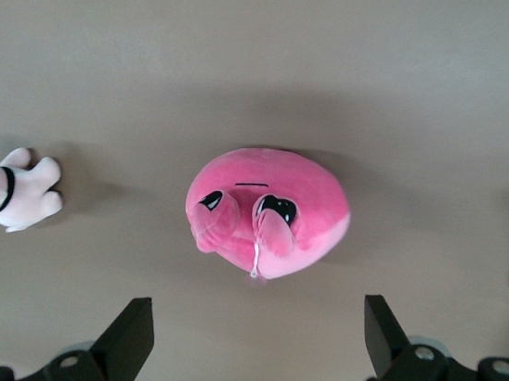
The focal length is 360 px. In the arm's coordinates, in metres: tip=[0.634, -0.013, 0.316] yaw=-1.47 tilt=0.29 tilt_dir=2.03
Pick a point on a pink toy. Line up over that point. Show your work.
Pink toy: pixel (267, 212)
Where the gripper would land: (337, 166)
Offset right in the image ~ -0.040 m
Offset up in the image ~ -0.006 m
Image right, in the arm's axes = (cos(yaw), sin(yaw)) = (cos(-1.47), sin(-1.47)) = (0.101, -0.995)
Image up, in the arm's axes = (-sin(yaw), cos(yaw)) = (0.995, 0.101)
Move = offset right * image right + offset up * image up = -0.040 * (0.101, -0.995) + (-0.006) * (0.995, 0.101) = (-0.010, 0.039) m
New position = tip + move = (0.634, -0.013) + (-0.010, 0.039) = (0.624, 0.026) m
Distance to move = sqrt((-0.010)**2 + 0.039**2) = 0.040 m
Already lined up (within 0.02 m)? 0.040 >= 0.02, so no
